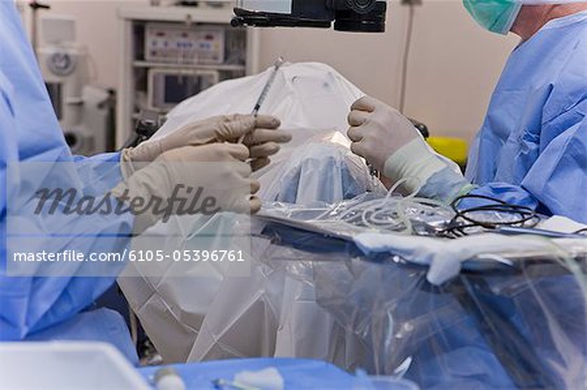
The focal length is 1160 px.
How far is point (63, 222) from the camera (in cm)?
117.7
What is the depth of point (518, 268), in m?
1.106
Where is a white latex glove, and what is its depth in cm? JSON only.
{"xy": [213, 133], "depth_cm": 132.7}
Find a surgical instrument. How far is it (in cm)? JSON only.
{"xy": [266, 89], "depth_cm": 171.4}
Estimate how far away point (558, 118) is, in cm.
139.3
